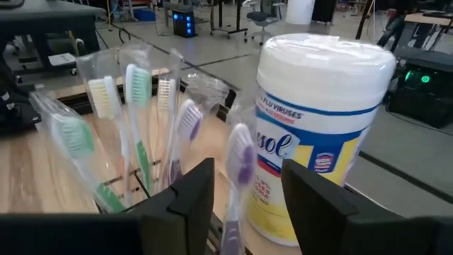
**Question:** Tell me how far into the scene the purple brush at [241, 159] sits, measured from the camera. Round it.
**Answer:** 11 cm

